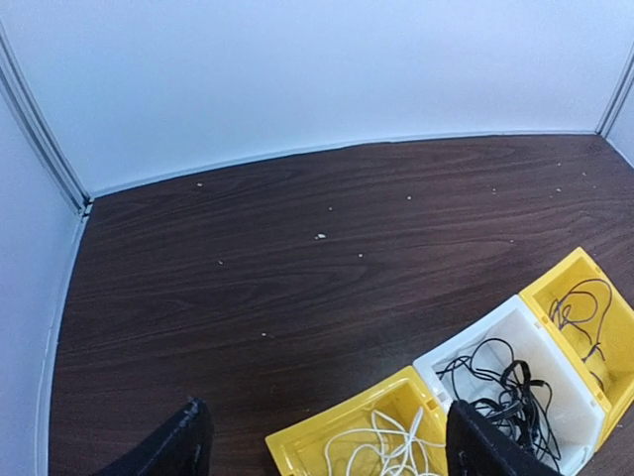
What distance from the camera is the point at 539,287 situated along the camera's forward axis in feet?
0.87

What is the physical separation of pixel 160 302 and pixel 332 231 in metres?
0.23

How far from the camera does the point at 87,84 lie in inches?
14.21

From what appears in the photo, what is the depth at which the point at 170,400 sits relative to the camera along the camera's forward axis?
0.29 metres

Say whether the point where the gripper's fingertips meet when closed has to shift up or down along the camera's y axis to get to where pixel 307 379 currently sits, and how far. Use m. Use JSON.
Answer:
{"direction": "down", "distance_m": 0.073}

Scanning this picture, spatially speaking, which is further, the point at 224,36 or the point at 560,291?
the point at 224,36

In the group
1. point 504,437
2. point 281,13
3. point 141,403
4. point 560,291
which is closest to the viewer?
point 504,437

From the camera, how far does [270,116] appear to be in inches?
19.32

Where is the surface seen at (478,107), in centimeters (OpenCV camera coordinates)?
(28.6, -26.1, 54.1)

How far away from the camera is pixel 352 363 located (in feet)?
1.03

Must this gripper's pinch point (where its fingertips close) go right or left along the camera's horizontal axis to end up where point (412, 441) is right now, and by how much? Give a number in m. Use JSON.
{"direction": "right", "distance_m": 0.069}

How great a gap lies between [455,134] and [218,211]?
1.413 feet

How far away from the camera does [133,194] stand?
0.47 metres

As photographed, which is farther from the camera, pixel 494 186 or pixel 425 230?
pixel 494 186

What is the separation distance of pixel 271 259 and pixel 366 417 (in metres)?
0.21

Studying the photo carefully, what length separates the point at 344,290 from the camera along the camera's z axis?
1.196 feet

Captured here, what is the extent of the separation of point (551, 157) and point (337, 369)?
55.4 centimetres

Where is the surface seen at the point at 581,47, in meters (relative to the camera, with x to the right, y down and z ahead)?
(0.514, -0.401, 0.447)

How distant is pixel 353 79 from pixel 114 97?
1.195 feet

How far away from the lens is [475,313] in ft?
1.11

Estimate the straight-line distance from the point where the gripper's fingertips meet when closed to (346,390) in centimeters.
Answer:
22.0

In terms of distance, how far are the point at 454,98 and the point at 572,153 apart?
0.940ft

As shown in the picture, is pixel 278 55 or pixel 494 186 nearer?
pixel 278 55

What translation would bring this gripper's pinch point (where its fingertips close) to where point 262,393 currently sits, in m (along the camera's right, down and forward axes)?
(-0.062, 0.086, 0.202)

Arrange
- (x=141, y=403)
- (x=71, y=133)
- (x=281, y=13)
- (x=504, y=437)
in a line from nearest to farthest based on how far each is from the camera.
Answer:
(x=504, y=437)
(x=141, y=403)
(x=281, y=13)
(x=71, y=133)

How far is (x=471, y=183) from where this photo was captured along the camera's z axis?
0.47 m

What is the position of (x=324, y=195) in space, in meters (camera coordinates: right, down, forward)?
(-0.002, -0.071, 0.455)
